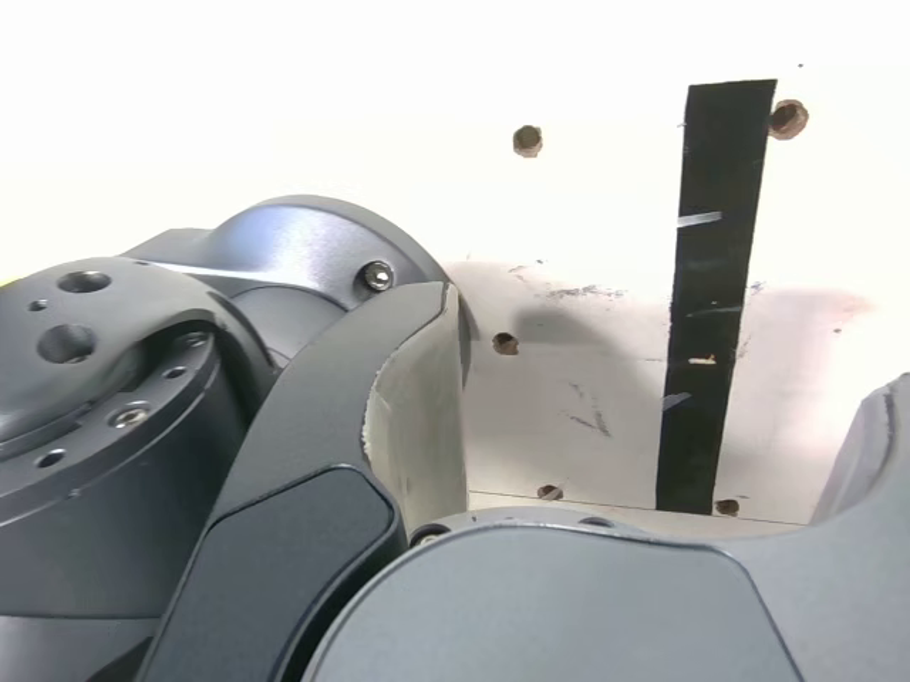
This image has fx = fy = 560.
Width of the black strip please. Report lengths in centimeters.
Roughly 2.0cm
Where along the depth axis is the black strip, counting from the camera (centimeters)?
Roughly 16.4cm
